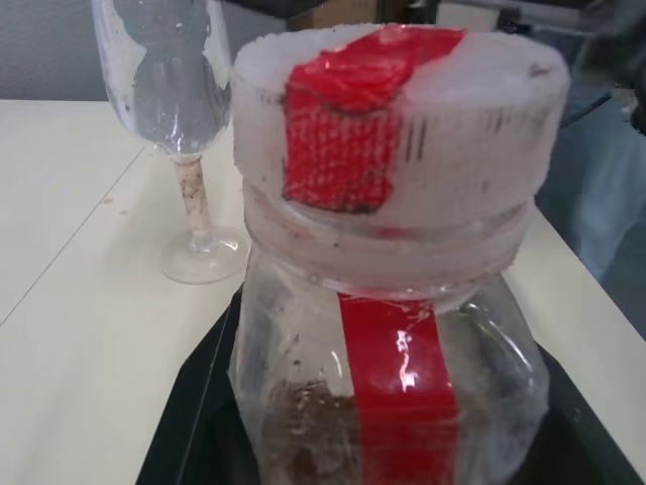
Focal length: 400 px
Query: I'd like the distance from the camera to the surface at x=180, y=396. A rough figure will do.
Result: Around 6 cm
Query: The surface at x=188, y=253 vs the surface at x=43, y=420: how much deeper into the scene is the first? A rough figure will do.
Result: Around 11 cm
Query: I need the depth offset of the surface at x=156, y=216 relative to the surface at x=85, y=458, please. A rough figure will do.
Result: Around 16 cm
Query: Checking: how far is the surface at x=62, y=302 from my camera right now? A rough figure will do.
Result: Around 27 cm
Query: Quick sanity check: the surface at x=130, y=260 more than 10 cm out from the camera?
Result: Yep
